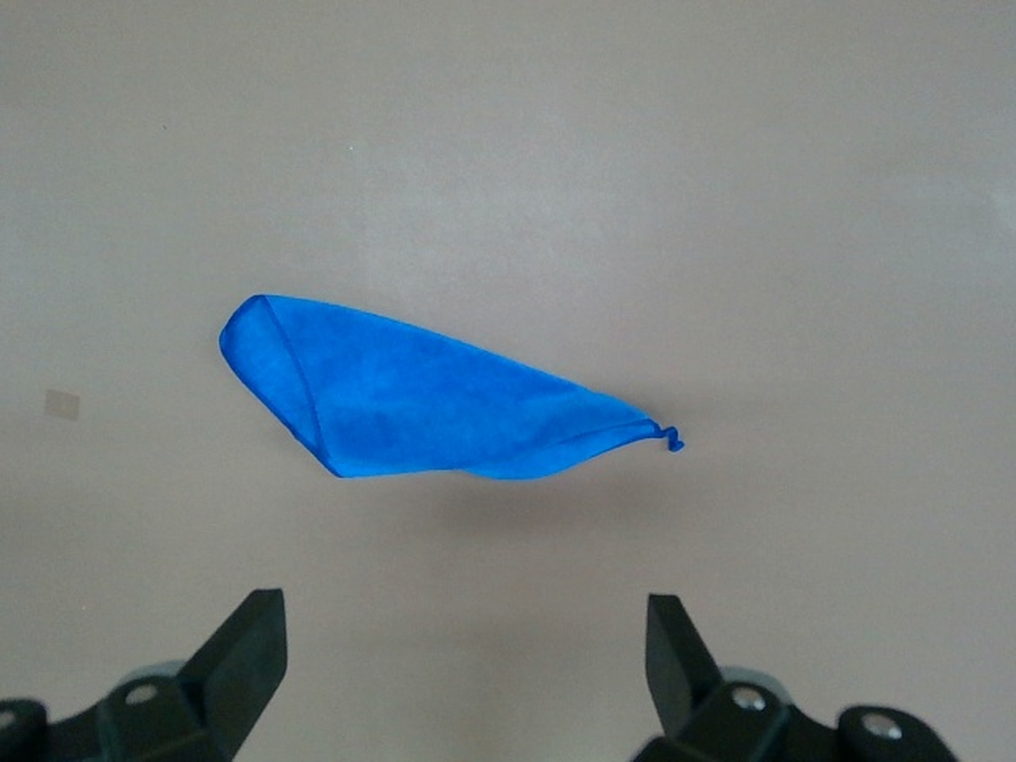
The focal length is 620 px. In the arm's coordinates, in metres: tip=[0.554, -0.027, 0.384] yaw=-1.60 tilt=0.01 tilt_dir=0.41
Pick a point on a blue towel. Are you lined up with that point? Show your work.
Blue towel: pixel (383, 396)
Where the gripper would land: (497, 404)
Error right in the image ≈ -0.098 m
Error up in the image ≈ 0.010 m
Image right, in the arm's axes = (cos(yaw), sin(yaw)) = (cos(-1.60), sin(-1.60)) = (-0.029, -1.000)
Image up, in the arm's axes = (-sin(yaw), cos(yaw)) = (1.000, -0.029)
Move = error right × image right + error up × image up = -0.098 × (-0.029, -1.000) + 0.010 × (1.000, -0.029) = (0.013, 0.098) m
New position = tip + move = (0.554, -0.027) + (0.013, 0.098) = (0.567, 0.071) m
Distance to move = √(0.013² + 0.098²) = 0.099 m
Lined up (within 0.02 m)? 0.099 ≥ 0.02, so no
